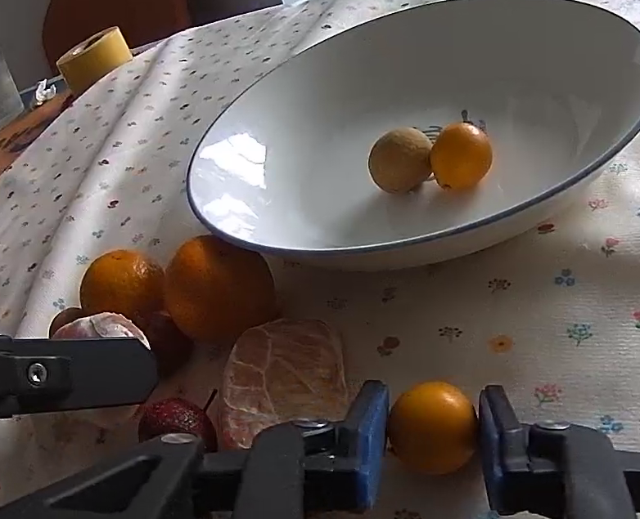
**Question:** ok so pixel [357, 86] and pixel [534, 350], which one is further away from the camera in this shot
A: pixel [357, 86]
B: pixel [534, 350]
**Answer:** A

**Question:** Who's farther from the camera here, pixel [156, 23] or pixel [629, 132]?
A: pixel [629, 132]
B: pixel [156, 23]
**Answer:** B

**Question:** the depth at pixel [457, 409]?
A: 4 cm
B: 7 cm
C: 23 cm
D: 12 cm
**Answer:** D

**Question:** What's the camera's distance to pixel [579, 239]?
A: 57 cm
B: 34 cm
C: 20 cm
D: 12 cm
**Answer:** C

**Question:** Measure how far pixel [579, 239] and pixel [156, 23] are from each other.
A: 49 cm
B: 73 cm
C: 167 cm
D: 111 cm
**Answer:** D

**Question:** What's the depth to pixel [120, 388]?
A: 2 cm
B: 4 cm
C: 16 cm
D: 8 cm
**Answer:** C

